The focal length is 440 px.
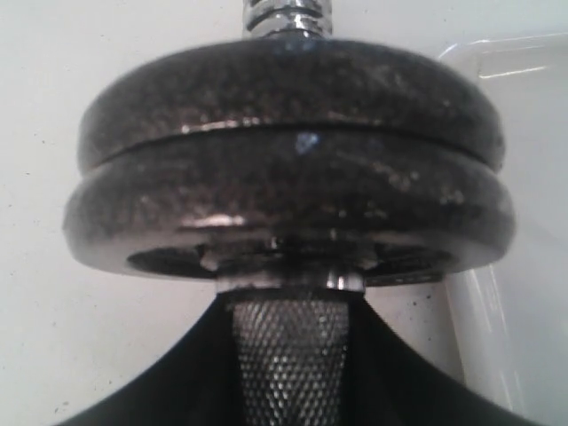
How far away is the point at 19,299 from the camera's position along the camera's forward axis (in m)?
0.165

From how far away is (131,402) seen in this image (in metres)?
0.064

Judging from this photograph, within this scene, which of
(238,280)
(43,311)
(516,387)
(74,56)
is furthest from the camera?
(74,56)

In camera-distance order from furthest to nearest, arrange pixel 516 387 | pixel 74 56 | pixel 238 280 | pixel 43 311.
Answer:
pixel 74 56
pixel 43 311
pixel 516 387
pixel 238 280

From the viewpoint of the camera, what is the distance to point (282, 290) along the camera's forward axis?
8.4 centimetres

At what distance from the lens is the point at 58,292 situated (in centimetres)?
16.5

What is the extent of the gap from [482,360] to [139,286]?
120 mm

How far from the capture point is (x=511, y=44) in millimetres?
187

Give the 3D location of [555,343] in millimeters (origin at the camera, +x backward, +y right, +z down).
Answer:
(-142, 88, 48)

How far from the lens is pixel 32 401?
151 mm

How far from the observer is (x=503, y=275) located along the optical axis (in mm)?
151

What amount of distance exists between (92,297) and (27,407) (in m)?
0.040

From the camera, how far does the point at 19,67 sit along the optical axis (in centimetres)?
20.8

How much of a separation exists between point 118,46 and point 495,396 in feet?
0.683

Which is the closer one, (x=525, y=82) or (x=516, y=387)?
(x=516, y=387)

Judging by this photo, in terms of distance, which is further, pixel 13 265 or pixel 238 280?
pixel 13 265

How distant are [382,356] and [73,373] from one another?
123mm

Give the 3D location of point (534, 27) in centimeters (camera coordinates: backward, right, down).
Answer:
(-18.9, 10.8, -7.1)

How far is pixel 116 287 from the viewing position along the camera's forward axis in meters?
0.163

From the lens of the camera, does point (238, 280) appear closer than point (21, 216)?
Yes

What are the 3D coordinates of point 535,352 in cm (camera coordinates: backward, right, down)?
(-14.1, 8.1, 5.1)

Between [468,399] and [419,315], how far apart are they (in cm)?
8.8
